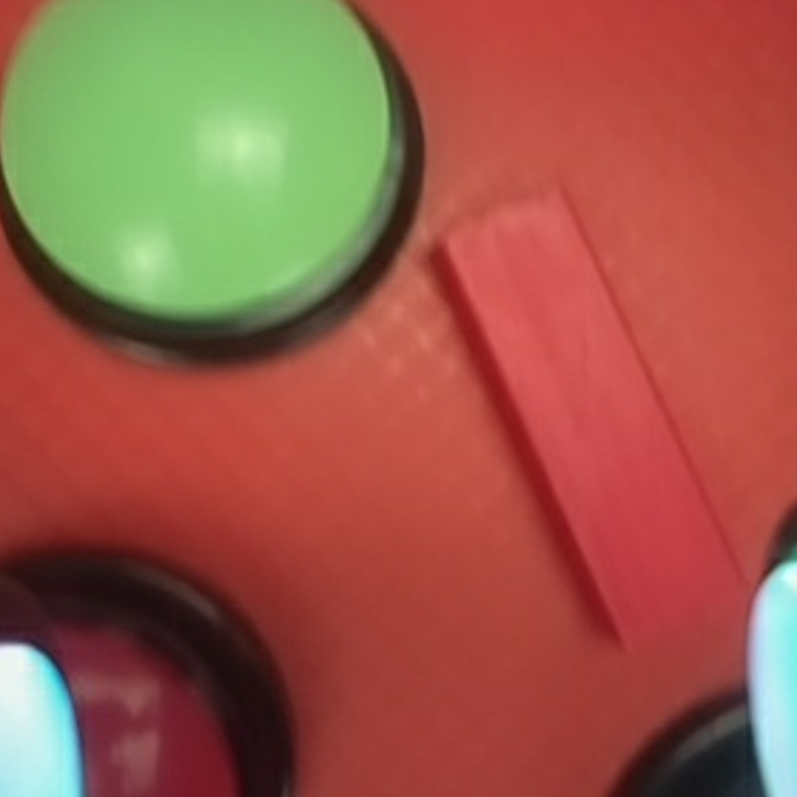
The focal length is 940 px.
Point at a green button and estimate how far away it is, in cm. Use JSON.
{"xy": [203, 143], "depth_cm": 16.2}
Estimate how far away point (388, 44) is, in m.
0.202
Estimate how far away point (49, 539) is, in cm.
18.8
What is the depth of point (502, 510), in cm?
19.6
